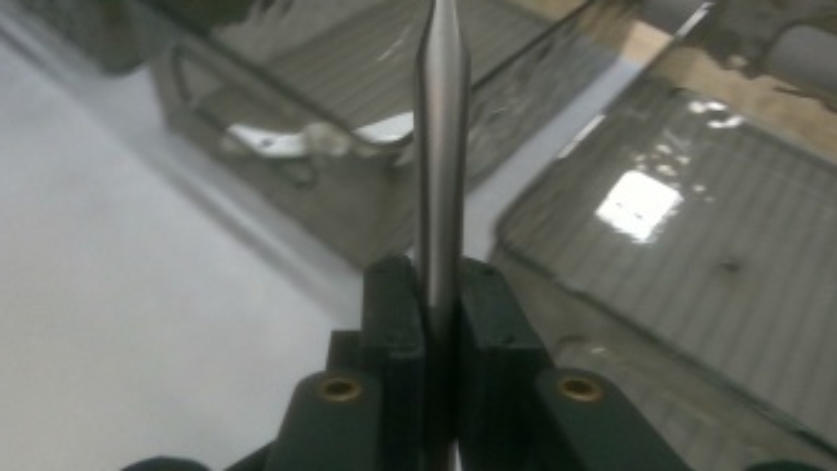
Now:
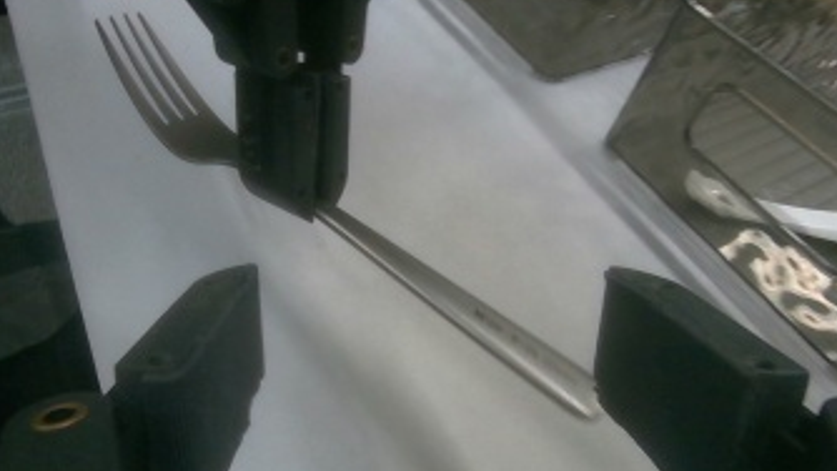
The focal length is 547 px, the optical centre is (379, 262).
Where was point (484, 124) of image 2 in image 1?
[43, 133]
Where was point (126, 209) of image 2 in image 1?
out of view
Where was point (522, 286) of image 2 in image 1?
[60, 278]
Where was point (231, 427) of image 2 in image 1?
on the gripper
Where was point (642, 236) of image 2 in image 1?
[193, 198]
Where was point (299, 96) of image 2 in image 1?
moved
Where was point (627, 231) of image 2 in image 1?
[178, 197]
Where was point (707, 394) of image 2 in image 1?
on the gripper
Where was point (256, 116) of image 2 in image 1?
moved
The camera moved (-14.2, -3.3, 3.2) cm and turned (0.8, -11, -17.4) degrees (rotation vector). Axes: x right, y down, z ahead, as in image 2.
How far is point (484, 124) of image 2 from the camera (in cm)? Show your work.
Match in image 1: (43, 133)
Lens distortion: small
Corrected for the turn = (43, 133) rotated by (-0.8, 11, 17.4) degrees = (220, 80)
Disparity in x = 220 - 484 = -264 px
Pixels from centre = 220 - 379 = -159 px
Depth = (focal length * move right - pixels from centre * move ahead) / disparity = (547 * (-14.2) - (-159) * 3.2) / (-264) = (-7767.4 - (-508.8)) / (-264) = -7258.6 / (-264) = 27.5 cm
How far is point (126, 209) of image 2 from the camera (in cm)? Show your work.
Match in image 1: out of view, so can't triangulate
Depth ≈ 21.8 cm
